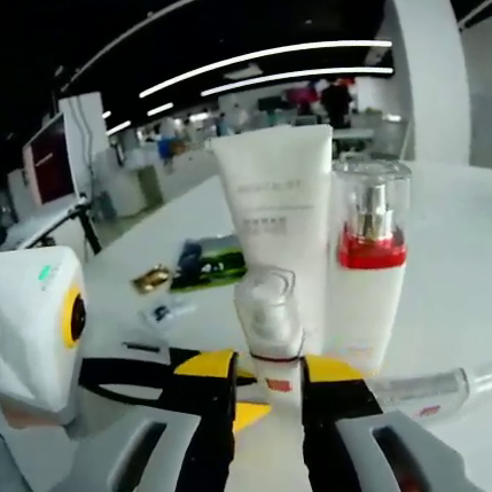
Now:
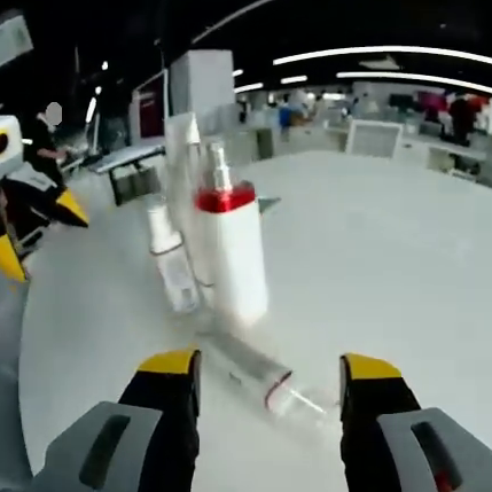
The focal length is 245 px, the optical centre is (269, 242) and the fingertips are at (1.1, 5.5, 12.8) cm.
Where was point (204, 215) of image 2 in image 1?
[361, 274]
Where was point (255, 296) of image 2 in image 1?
[385, 343]
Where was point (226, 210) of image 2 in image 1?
[396, 263]
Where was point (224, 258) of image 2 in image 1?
[384, 317]
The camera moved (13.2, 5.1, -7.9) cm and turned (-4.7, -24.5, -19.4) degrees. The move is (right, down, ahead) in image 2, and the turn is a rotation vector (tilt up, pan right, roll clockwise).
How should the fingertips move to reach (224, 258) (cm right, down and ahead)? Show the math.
Match in image 1: (384, 317)
Lens distortion: noticeable, but triangulation still works here
Corrected for the turn = (384, 317) rotated by (4.7, 24.5, 19.4) degrees = (501, 382)
Parallax in x = 501 - 224 = 277 px
Pixels from centre = 501 - 269 = 232 px
Depth = (focal length · move right - pixels from centre · move ahead) / parallax = (245 · 13.2 - 232 · (-7.9)) / 277 = (3234 - (-1832.8)) / 277 = 5066.8 / 277 = 18.3 cm
Right of the camera = (x - centre x) · depth / focal length = (224 - 269) · 18.3 / 245 = -3.4 cm
Down from the camera = (y - centre y) · depth / focal length = (258 - 242) · 18.3 / 245 = 1.2 cm
From the fingertips = (right, down, depth) - fingertips = (-3.4, 1.2, 18.3) - (1.1, 5.5, 12.8) = (-4.5, -4.3, 5.5) cm
Is that point where the fingertips would close? no
